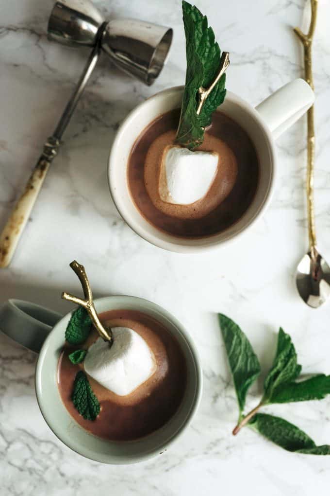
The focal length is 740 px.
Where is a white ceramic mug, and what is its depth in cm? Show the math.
Pixel: (247, 119)
Endpoints: (117, 205), (312, 99)
Apparent span = √((312 − 117)² + (205 − 99)²) = 222 px
Actual span ≈ 11.6 cm
Depth = focal length × actual span ÷ apparent span = 740 × 11.6 ÷ 222 = 38.7 cm
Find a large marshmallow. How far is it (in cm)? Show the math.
Pixel: (120, 362)
Endpoints: (84, 367), (152, 356)
Apparent span = √((152 − 84)² + (367 − 356)²) = 69 px
Actual span ≈ 3.6 cm
Depth = focal length × actual span ÷ apparent span = 740 × 3.6 ÷ 69 = 38.6 cm
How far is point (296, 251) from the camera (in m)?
0.433
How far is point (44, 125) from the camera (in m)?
0.427
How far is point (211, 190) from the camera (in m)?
0.399
